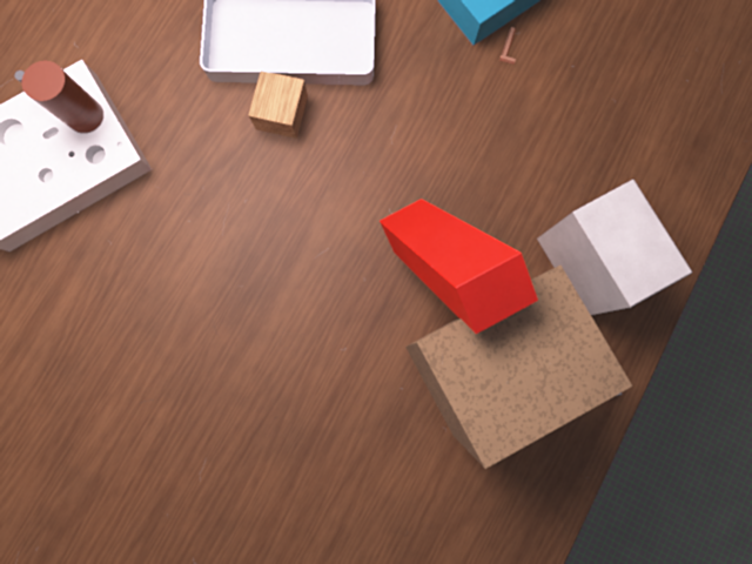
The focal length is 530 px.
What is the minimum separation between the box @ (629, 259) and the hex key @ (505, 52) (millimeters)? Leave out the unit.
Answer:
170
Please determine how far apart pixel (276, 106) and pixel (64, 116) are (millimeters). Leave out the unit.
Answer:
189
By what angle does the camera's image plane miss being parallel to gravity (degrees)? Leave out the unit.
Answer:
82
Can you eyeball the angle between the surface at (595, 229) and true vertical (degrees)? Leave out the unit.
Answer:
90
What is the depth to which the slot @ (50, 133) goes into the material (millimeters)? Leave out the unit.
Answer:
9
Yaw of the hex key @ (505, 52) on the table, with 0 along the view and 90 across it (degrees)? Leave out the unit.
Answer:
19
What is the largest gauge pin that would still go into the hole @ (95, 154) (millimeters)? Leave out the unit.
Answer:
20
